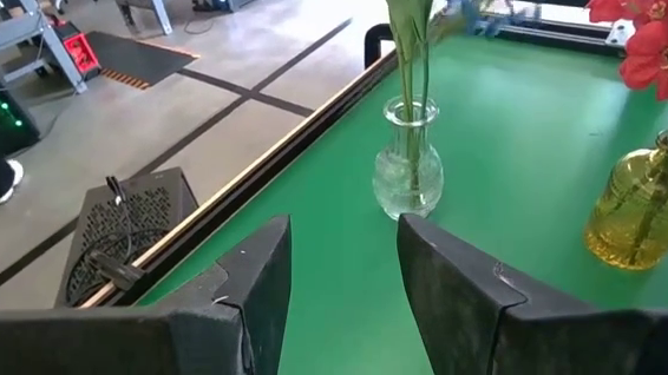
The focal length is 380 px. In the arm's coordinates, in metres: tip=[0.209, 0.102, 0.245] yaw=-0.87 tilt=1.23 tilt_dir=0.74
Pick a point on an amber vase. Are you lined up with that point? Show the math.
Amber vase: at (634, 227)
Spot straight below the gripper: below the picture
Gap right in the picture ≈ 0.248 m
Gap up in the picture ≈ 0.145 m
Picture right, in the arm's axes = (cos(yaw), sin(yaw)) = (cos(-0.87), sin(-0.87)) = (0.645, -0.764)
Picture up, in the arm's axes = (-sin(yaw), cos(yaw)) = (0.764, 0.645)
Move = gap right · picture right + gap up · picture up = 0.248 · (0.645, -0.764) + 0.145 · (0.764, 0.645) = (0.271, -0.096) m
Target = tip + move = (0.209, 0.102) + (0.271, -0.096) = (0.480, 0.006) m
Length of the move = √(0.271² + (-0.096)²) = 0.288 m
Lined up (within 0.02 m)? 0.288 ≥ 0.02, so no
